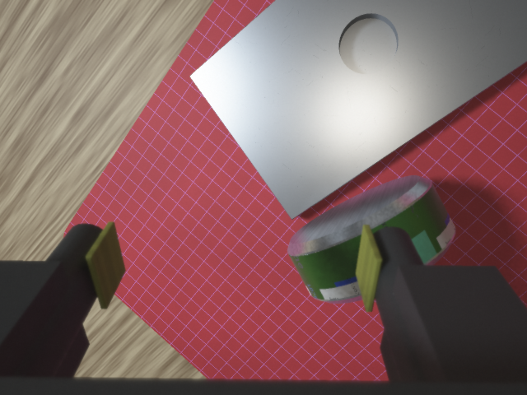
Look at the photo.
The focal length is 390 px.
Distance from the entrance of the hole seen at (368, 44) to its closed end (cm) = 1.0 cm
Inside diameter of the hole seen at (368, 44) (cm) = 3.3 cm
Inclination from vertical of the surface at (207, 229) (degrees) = 90°
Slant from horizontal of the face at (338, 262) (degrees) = 16°
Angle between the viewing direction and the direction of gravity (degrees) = 17°
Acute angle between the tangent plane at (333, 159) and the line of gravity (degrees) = 90°
